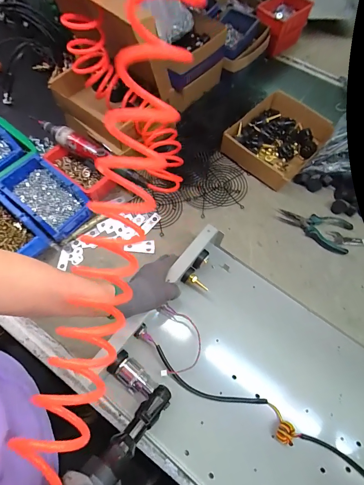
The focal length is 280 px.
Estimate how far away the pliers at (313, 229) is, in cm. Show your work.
Edge pixels: (281, 209), (349, 242)
Actual size across the view ≈ 16.0 cm
Apparent size = √((349 − 281)² + (242 − 209)²) = 76 px
Depth = focal length × actual size / apparent size = 280 × 16.0 / 76 = 58.9 cm
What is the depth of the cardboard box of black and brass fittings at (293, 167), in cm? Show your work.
Edge pixels: (305, 105), (245, 171)
Actual size across the view ≈ 21.5 cm
Apparent size = √((305 − 245)² + (171 − 105)²) = 89 px
Depth = focal length × actual size / apparent size = 280 × 21.5 / 89 = 67.6 cm
